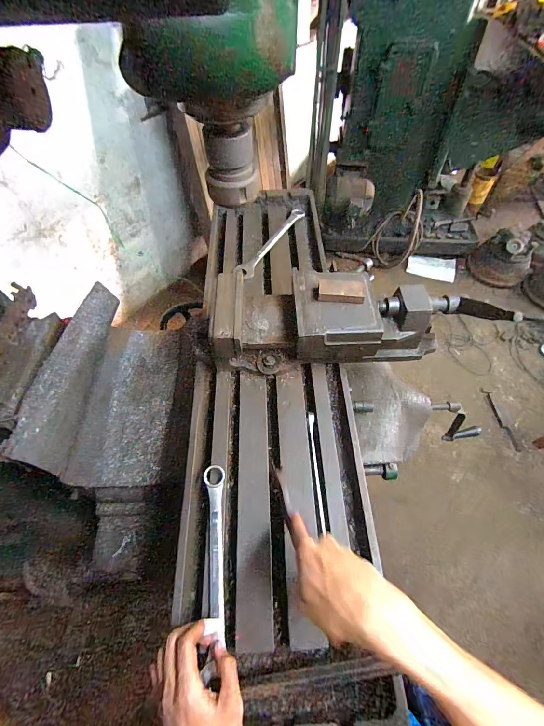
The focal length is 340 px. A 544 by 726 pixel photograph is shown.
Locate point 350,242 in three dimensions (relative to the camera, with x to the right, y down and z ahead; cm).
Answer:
(47.6, -72.9, 203.3)

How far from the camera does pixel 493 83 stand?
156.6cm

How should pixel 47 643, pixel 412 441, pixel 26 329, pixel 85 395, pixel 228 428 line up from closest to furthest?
pixel 228 428, pixel 26 329, pixel 85 395, pixel 412 441, pixel 47 643

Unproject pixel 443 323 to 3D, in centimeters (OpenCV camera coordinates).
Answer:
(88.5, -20.3, 173.7)

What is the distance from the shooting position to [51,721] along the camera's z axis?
99.9 cm

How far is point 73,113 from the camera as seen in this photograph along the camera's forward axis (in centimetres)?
121.9

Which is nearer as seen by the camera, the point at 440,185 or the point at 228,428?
the point at 228,428

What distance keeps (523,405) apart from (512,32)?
1.66 metres

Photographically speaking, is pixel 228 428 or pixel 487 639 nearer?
pixel 228 428

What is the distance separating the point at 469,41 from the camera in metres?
1.47

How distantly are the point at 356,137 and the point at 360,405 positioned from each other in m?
1.65

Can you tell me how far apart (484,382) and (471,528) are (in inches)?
26.80

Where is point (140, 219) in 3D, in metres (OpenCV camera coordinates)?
(-0.635, -0.691, 1.627)

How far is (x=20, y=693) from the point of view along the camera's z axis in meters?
1.03

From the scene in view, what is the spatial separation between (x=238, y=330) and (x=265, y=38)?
337 mm

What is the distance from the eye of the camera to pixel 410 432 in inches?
30.01

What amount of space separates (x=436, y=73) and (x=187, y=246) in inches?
56.83

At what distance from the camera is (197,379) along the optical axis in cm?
58.5

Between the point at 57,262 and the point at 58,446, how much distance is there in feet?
3.61

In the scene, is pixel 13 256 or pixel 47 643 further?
pixel 13 256

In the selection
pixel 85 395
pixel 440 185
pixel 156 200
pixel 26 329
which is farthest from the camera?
pixel 440 185

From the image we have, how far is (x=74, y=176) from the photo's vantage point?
131.2 cm

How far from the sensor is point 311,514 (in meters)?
0.46
